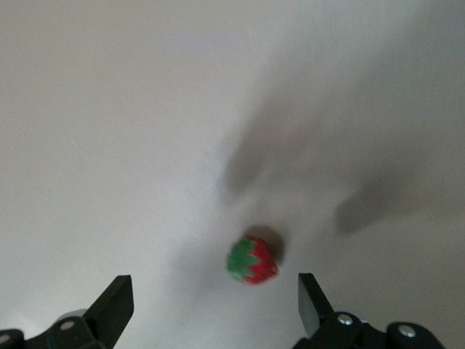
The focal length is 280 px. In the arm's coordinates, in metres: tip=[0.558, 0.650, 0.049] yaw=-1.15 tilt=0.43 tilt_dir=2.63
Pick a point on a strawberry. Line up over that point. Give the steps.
Strawberry: at (252, 265)
Going straight down, the gripper lands at: (235, 245)
Gap right in the image ~ 0.015 m
Gap up in the image ~ -0.006 m
Image right, in the arm's axes = (cos(yaw), sin(yaw)) = (cos(-1.15), sin(-1.15)) = (0.408, -0.913)
Image up, in the arm's axes = (-sin(yaw), cos(yaw)) = (0.913, 0.408)
Move = gap right * image right + gap up * image up = 0.015 * (0.408, -0.913) + (-0.006) * (0.913, 0.408) = (0.001, -0.016) m
New position = tip + move = (0.558, 0.650) + (0.001, -0.016) = (0.559, 0.634) m
Distance to move = sqrt(0.001**2 + (-0.016)**2) = 0.016 m
Lined up before moving (within 0.02 m)? 0.016 < 0.02, so yes
